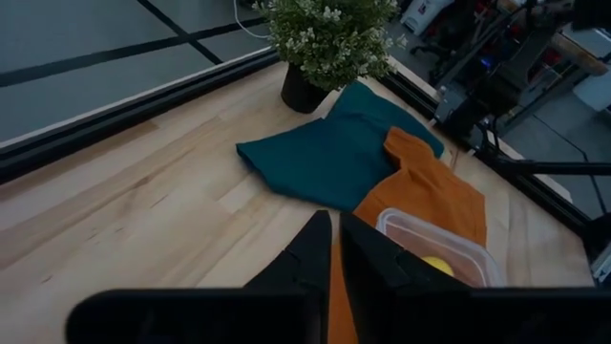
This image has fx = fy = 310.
The spot at pixel (x=187, y=16) appears at a camera distance of 226.0 centimeters.
The distance from the camera to the spot at pixel (x=125, y=157) comes out to 32.7 centimeters.
The range from the camera to the spot at pixel (x=543, y=233) is 60.8 centimeters.
The z-distance from the camera to the spot at pixel (x=160, y=102) is 37.5 centimeters.
The z-distance from the camera to the spot at pixel (x=399, y=128) is 59.8 centimeters.
